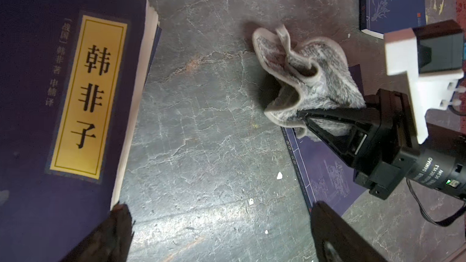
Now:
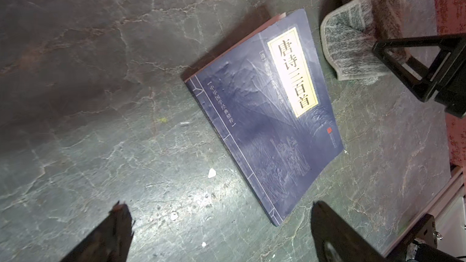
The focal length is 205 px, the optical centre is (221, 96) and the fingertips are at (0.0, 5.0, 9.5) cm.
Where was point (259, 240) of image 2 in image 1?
[303, 243]
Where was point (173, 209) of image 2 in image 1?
[251, 196]
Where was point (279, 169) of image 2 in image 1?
[327, 186]
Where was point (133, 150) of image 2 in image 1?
[235, 143]
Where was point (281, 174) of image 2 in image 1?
[328, 191]
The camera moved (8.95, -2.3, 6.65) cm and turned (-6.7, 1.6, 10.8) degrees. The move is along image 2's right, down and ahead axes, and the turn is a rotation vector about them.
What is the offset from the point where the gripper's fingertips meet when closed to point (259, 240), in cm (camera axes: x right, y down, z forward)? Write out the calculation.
Match in image 1: (303, 243)
Lens distortion: small
Corrected for the turn = (303, 243) rotated by (6.7, -1.6, -10.8) degrees = (313, 193)
Parallax in x = 313 − 259 = 54 px
Pixels from centre = 313 − 221 = 92 px
Depth = (focal length × move right − pixels from centre × move ahead) ÷ parallax = (205 × 8.95 − 92 × 6.65) ÷ 54 = (1834.75 − 611.8) ÷ 54 = 1222.95 ÷ 54 = 22.6 cm
Right of the camera ≈ 4.2 cm
Down from the camera ≈ 14.8 cm
Offset = (right, down, depth) − fingertips = (4.2, 14.8, 22.6) − (0.0, 5.0, 9.5) = (4.2, 9.8, 13.1) cm
Between the fingers? no
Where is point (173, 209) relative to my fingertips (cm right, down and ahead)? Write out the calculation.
Match in image 1: (251, 196)
Lens distortion: small
Corrected for the turn = (251, 196) rotated by (6.7, -1.6, -10.8) degrees = (259, 161)
Parallax in x = 259 − 173 = 86 px
Pixels from centre = 259 − 221 = 38 px
Depth = (focal length × move right − pixels from centre × move ahead) ÷ parallax = (205 × 8.95 − 38 × 6.65) ÷ 86 = (1834.75 − 252.7) ÷ 86 = 1582.05 ÷ 86 = 18.4 cm
Right of the camera ≈ -4.3 cm
Down from the camera ≈ 9.5 cm
Offset = (right, down, depth) − fingertips = (-4.3, 9.5, 18.4) − (0.0, 5.0, 9.5) = (-4.3, 4.5, 8.9) cm
Between the fingers? no
